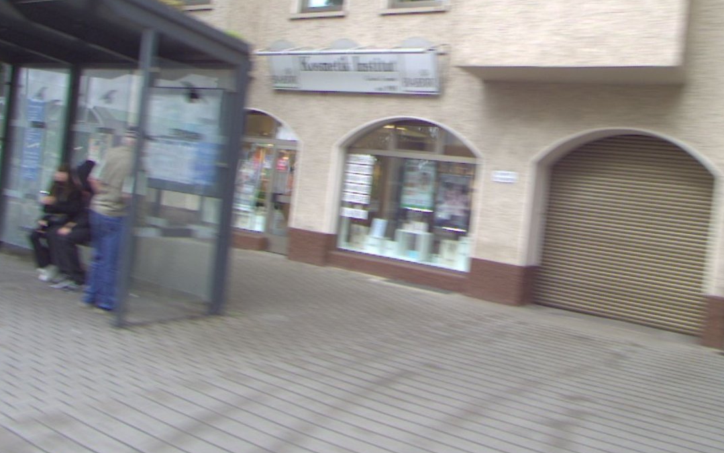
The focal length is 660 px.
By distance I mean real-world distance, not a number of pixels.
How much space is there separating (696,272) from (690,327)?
69 centimetres

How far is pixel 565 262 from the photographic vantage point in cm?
927

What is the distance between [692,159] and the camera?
8.24 metres

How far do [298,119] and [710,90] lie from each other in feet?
22.3

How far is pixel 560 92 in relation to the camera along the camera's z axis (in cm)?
880

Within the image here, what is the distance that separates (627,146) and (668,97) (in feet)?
3.34

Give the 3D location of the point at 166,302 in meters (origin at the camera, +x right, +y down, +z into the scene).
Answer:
(-2.05, 0.78, 7.39)

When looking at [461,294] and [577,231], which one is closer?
[577,231]

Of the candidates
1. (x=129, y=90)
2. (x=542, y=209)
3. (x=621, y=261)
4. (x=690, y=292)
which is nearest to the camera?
(x=690, y=292)

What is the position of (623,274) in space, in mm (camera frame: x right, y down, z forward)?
(3587, 643, 8732)

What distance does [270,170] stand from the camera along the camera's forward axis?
1262 cm

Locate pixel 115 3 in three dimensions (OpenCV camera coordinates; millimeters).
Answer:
(-1998, -1758, 5686)

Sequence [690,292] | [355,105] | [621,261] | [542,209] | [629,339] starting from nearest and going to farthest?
[629,339]
[690,292]
[621,261]
[542,209]
[355,105]

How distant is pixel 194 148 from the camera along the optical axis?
7070mm

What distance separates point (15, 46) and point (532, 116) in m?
6.35

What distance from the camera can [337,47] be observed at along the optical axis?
35.6ft

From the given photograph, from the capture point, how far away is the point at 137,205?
19.6ft

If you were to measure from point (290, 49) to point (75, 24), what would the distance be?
502 centimetres

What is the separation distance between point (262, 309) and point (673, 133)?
5.35m

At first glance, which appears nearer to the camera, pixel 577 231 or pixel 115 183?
pixel 115 183

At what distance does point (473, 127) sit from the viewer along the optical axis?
964 cm

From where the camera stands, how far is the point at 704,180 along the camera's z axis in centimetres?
811

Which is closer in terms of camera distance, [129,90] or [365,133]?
[365,133]
